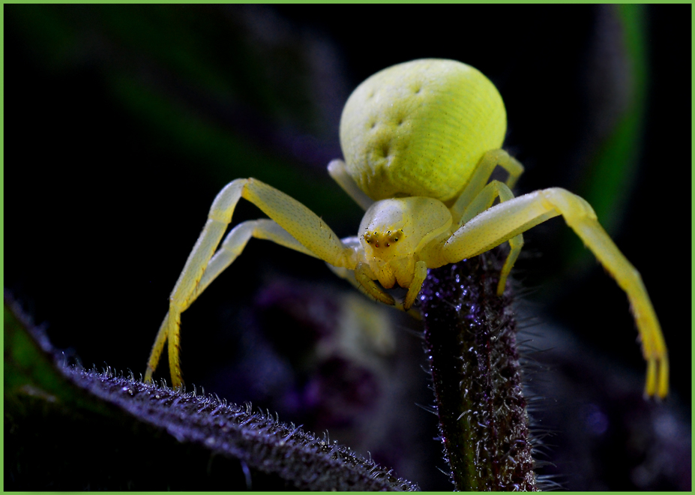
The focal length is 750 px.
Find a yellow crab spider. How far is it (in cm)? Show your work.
Location: (411, 202)
Endpoints: (209, 213), (580, 198)
Span in pixels = sqrt((580 - 209)^2 + (213 - 198)^2) = 371 px
Physical span: about 1.6 cm
Depth = focal length * physical span / span in pixels = 750 * 1.6 / 371 = 3.2 cm
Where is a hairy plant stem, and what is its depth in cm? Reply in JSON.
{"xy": [476, 376], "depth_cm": 2.8}
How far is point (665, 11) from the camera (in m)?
0.042
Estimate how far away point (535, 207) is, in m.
0.029
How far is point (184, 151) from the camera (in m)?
0.044
